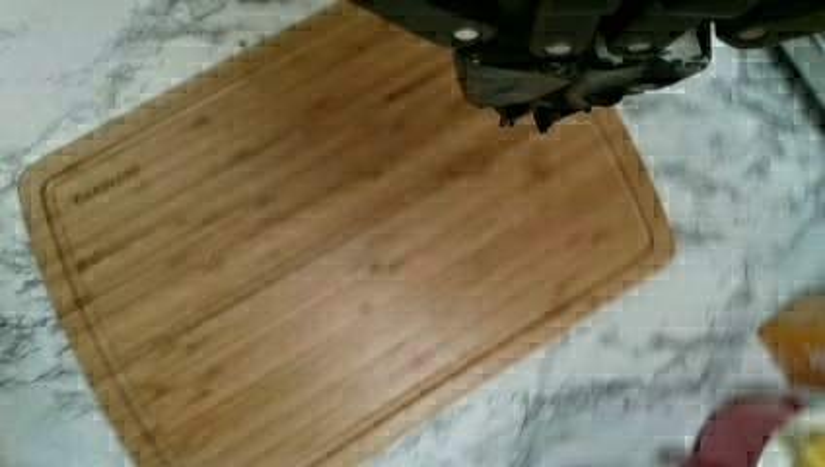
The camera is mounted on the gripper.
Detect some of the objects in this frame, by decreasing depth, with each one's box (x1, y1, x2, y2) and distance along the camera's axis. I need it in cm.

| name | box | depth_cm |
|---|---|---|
| wooden cutting board | [19, 4, 673, 467] | 43.0 |
| dark red object | [681, 395, 802, 467] | 41.1 |

